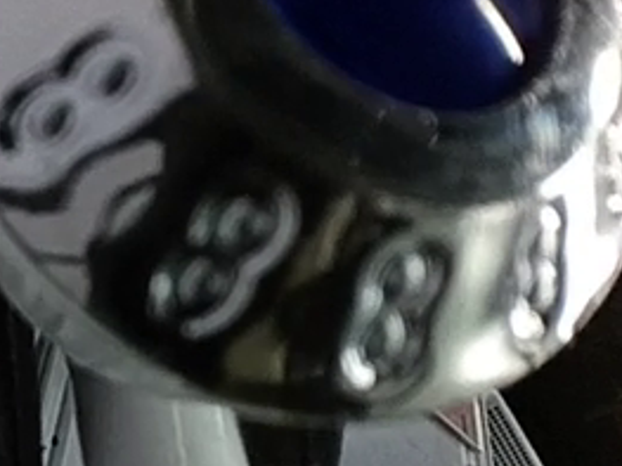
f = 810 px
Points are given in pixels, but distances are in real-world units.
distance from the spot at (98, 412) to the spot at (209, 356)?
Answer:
Roughly 0.034 meters
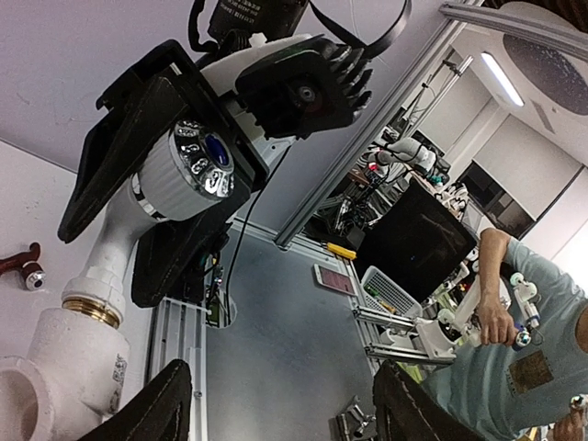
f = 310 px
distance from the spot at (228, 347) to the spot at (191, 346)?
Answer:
Roughly 0.072 meters
